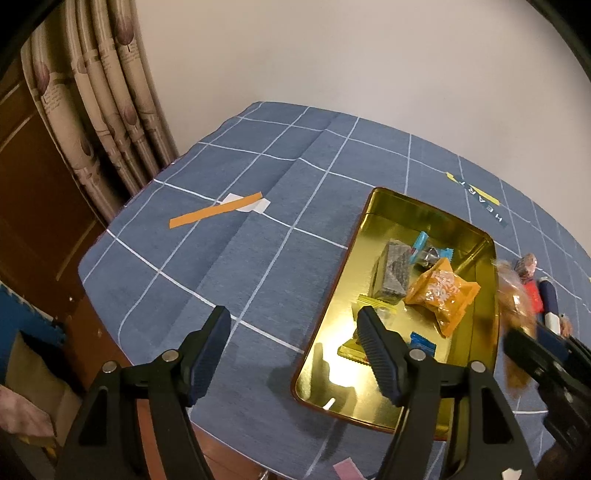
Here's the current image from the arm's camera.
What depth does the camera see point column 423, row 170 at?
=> 346mm
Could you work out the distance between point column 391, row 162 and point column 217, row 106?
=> 557mm
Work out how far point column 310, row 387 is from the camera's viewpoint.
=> 175mm
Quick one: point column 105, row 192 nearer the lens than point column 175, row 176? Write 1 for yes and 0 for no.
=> 0
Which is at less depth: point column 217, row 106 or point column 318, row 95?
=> point column 318, row 95
